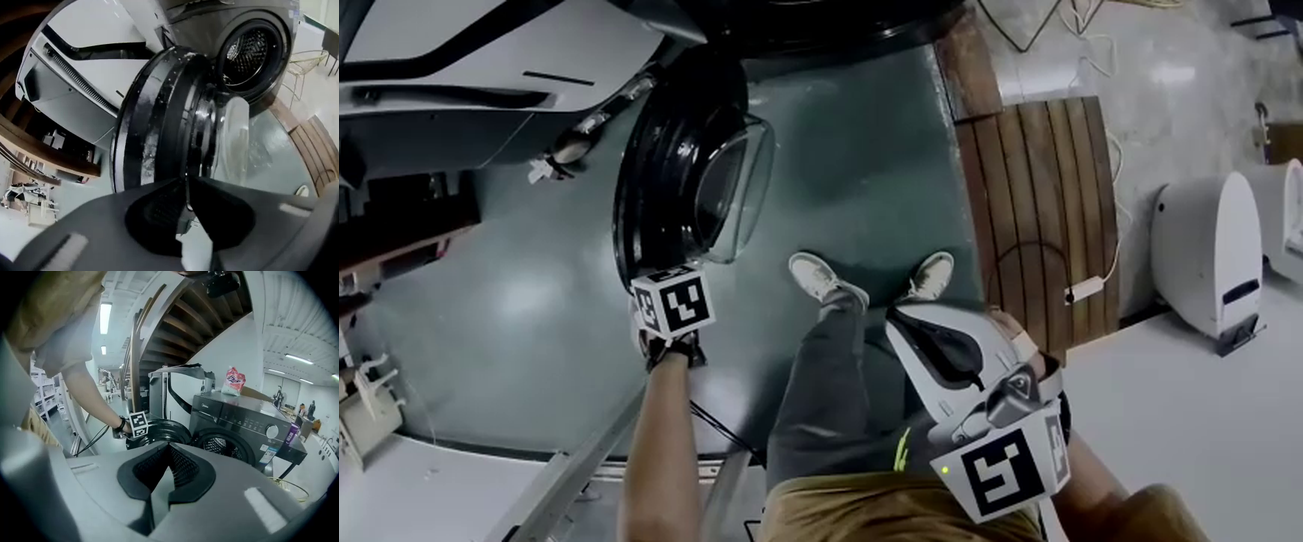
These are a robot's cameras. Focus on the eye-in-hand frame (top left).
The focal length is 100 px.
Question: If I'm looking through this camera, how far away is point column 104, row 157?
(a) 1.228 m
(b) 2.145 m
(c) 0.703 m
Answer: a

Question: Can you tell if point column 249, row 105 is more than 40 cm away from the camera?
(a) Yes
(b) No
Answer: a

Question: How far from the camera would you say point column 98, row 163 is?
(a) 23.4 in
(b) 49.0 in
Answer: b

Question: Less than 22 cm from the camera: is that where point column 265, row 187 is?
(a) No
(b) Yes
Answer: a

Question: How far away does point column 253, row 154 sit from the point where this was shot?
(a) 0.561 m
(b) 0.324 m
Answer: a

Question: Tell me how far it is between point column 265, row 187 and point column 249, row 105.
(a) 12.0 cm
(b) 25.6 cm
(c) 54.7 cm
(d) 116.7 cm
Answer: c

